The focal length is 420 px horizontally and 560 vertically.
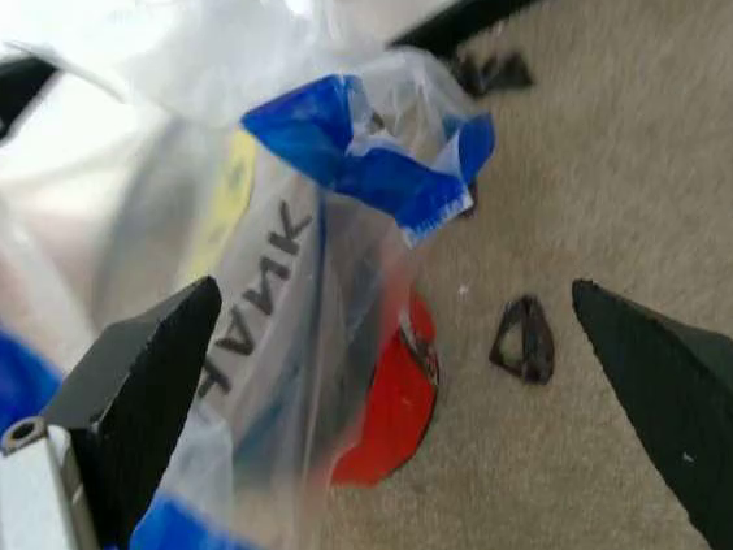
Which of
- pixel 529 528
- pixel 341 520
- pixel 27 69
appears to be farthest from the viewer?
pixel 341 520

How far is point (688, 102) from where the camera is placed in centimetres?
40.0

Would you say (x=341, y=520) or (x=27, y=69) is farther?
(x=341, y=520)

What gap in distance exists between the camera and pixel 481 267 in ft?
1.506

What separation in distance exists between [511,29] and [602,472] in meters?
0.379

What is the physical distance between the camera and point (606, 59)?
449 mm

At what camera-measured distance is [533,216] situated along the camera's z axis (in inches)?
17.51

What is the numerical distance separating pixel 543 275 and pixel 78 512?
1.388 feet

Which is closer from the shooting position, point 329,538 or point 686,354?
point 686,354

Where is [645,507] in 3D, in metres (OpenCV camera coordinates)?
(0.218, 0.137, 0.336)

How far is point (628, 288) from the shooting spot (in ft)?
1.259

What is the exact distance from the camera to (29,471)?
5.8cm

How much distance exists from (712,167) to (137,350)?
0.460 m

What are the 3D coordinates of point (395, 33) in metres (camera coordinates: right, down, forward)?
(0.036, -0.223, 0.525)

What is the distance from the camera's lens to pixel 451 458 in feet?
1.383

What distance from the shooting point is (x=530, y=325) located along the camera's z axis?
41.7cm

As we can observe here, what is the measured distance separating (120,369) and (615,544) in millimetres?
387

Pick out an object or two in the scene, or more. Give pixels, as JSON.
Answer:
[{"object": "bag", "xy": [326, 152]}]
